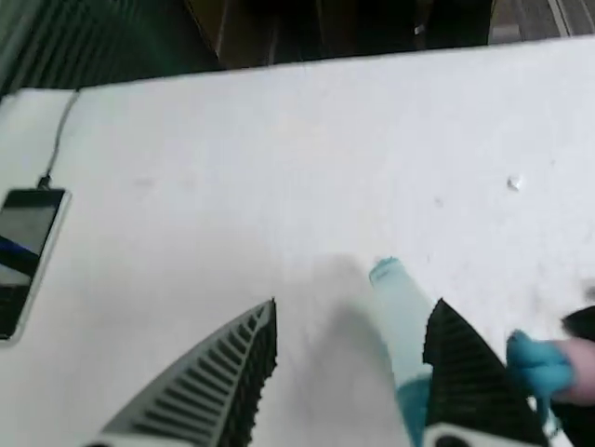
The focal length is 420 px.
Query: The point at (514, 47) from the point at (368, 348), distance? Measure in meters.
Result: 0.336 m
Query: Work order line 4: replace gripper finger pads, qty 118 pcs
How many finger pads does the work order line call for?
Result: It calls for 118 pcs.
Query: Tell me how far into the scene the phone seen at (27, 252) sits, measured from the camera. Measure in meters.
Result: 0.432 m
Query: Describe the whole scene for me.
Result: The camera looks past two black ridged gripper fingers at a white tabletop with a few small marks on it. A pale tube-like item with teal ends is near the right finger, with another teal and pink item at the right edge. On the left there's a phone with a cable plugged in, and the area past the table edge is dark.
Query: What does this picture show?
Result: A gripper with black ridged fingers is over a white table, with a pale teal-and-white tube-like object by one finger and a phone off to the left.
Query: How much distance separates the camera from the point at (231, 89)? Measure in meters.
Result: 0.479 m
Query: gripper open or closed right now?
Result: Open
